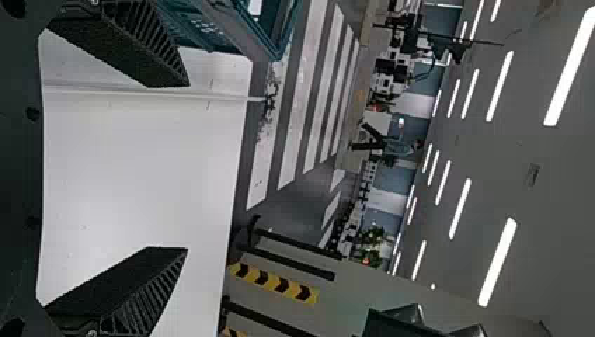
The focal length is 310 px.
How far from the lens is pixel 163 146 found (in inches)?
17.36

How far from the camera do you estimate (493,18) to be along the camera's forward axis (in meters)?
7.138

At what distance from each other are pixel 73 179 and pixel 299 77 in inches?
118.33

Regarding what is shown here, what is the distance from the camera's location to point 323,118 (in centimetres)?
465.9

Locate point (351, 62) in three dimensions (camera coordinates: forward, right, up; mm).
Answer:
(5640, 999, 1944)

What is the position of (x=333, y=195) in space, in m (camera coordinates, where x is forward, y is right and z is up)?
(7.790, 0.908, -0.736)

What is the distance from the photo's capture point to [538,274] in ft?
9.467

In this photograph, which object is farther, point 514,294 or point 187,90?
point 514,294

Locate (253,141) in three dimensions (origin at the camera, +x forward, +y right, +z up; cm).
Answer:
(249.7, -36.3, 21.3)

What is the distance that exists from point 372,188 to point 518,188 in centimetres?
1092.5

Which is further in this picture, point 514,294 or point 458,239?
point 458,239

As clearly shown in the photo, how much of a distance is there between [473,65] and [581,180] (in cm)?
665.9

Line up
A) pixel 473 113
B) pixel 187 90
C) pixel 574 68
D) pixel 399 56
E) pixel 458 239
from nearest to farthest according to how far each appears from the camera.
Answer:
1. pixel 187 90
2. pixel 574 68
3. pixel 458 239
4. pixel 473 113
5. pixel 399 56

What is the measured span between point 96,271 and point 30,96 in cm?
33.6

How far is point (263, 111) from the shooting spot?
8.312ft

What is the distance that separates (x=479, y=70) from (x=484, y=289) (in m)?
5.565

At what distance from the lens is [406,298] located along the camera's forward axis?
8.789 feet

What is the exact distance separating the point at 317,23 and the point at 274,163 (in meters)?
1.593

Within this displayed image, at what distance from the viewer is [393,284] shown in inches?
112.54

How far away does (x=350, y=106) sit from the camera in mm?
6628

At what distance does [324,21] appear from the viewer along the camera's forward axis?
3509 millimetres

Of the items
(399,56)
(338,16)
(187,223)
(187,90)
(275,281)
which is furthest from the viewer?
(399,56)

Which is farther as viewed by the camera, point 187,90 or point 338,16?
point 338,16
